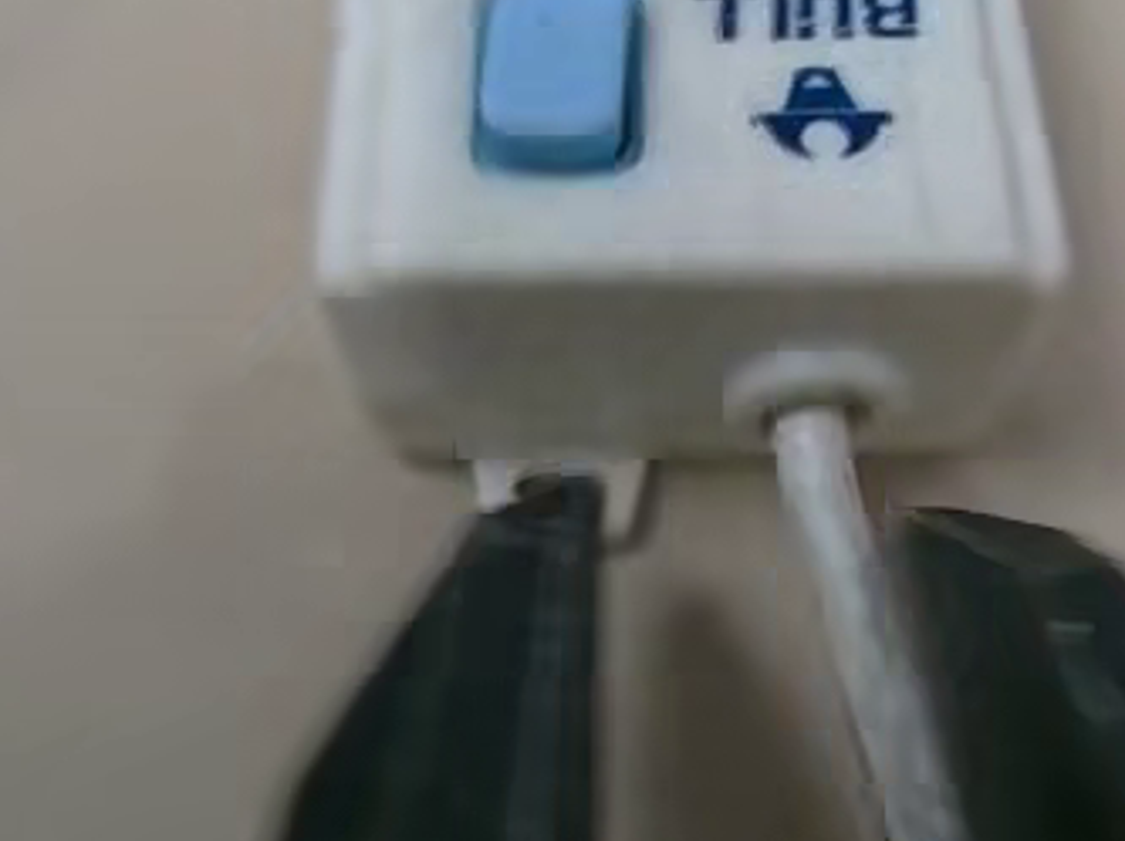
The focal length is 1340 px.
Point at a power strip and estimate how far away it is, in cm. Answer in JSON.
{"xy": [687, 1], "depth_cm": 11.0}
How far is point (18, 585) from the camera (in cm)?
12.4
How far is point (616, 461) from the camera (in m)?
0.119
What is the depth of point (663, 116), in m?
0.105
